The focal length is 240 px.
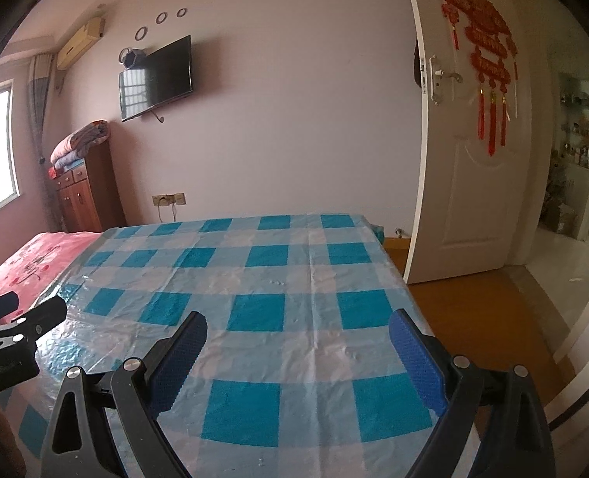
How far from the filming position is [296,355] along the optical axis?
0.188 meters

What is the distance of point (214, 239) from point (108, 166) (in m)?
2.028

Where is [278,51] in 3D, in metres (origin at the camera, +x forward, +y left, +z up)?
(1.053, 0.100, 1.075)

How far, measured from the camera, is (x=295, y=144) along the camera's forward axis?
1315 mm

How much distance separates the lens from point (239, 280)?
11.24 inches

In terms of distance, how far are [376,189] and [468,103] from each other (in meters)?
0.759

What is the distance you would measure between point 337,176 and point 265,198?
468 millimetres

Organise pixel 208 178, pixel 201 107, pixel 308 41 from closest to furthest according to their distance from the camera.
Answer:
pixel 308 41, pixel 201 107, pixel 208 178

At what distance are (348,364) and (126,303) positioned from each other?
0.888 ft

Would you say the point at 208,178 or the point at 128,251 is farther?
the point at 208,178

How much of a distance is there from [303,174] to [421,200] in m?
0.719

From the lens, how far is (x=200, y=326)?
0.339ft

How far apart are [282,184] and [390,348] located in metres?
1.340

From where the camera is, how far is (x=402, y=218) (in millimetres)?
1402

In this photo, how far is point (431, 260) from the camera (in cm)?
104.9

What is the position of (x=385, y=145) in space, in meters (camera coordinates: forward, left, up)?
(1.222, -0.514, 0.536)

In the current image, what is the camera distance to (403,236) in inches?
56.04

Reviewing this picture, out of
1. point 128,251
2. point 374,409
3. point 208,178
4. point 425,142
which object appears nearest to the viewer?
point 374,409

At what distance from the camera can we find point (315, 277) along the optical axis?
0.286m

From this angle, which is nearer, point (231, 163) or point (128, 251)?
point (128, 251)

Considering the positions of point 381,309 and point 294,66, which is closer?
point 381,309

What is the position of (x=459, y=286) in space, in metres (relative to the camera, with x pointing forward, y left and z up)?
(1.094, -0.928, -0.257)

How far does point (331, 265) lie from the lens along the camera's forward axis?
30.8 cm
